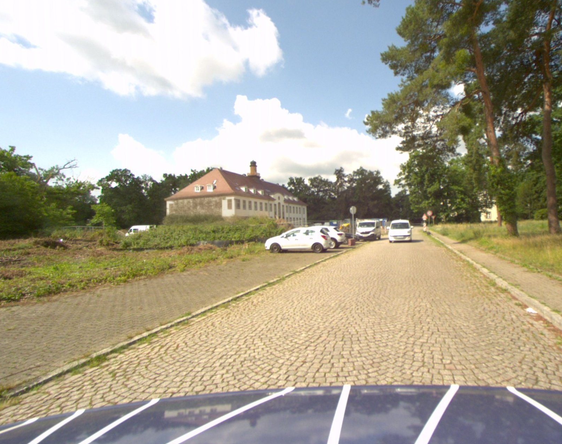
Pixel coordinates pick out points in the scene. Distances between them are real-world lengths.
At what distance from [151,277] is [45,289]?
2.76m

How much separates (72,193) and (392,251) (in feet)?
227

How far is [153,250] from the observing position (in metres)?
27.5

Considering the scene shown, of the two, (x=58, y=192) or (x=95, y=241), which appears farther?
(x=58, y=192)

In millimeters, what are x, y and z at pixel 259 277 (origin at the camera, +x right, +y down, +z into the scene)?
(-556, 1875, 11194)

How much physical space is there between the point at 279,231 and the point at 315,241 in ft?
39.6

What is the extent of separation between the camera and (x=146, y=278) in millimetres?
11827

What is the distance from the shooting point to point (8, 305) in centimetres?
873

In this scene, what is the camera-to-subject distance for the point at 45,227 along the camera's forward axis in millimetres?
49624

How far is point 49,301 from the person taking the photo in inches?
364

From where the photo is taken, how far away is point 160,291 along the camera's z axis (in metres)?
9.77

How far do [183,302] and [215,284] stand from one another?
2222mm

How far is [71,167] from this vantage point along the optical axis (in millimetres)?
72687

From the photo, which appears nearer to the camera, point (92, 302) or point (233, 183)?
point (92, 302)

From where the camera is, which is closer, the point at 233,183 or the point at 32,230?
the point at 32,230

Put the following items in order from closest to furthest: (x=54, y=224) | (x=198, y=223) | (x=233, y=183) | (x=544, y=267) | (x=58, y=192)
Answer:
(x=544, y=267) → (x=198, y=223) → (x=54, y=224) → (x=58, y=192) → (x=233, y=183)

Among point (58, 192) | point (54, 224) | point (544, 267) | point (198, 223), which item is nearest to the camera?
point (544, 267)

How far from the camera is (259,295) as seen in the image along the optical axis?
8.45 meters

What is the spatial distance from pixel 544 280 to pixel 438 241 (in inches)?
701

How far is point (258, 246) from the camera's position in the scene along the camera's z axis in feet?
72.9

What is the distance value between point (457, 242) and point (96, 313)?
20.7m

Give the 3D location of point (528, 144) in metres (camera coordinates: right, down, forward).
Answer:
(20.17, -6.36, 22.39)

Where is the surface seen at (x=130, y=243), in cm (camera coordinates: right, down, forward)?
(-1371, 210, 3440)
